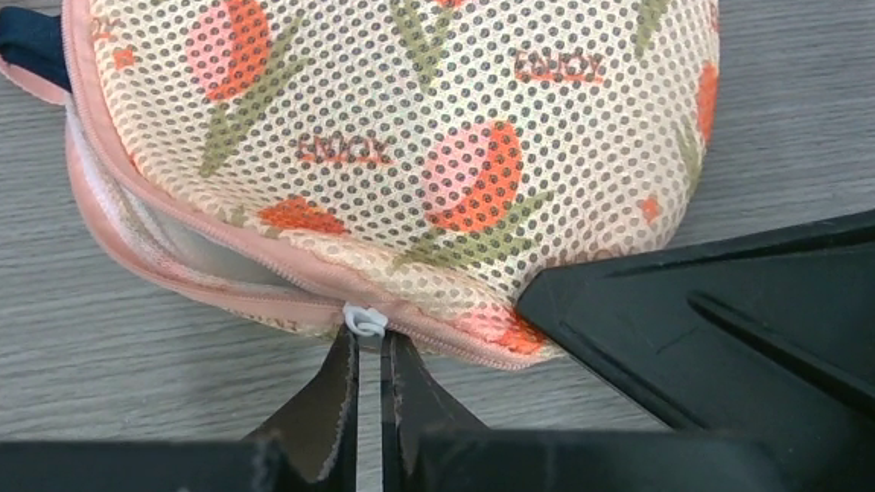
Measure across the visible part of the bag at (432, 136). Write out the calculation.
Real span ≈ 16.3 cm
Edges: (66, 136), (709, 136)
Apparent span = 709 - 66 = 643 px
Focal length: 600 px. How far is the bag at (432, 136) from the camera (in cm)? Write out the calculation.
Depth = focal length · real span / apparent span = 600 · 16.3 / 643 = 15.2 cm
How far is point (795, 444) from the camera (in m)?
0.103
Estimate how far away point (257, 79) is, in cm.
14.2
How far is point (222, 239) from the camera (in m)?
0.132
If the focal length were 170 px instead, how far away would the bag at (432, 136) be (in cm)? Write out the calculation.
Depth = focal length · real span / apparent span = 170 · 16.3 / 643 = 4.3 cm
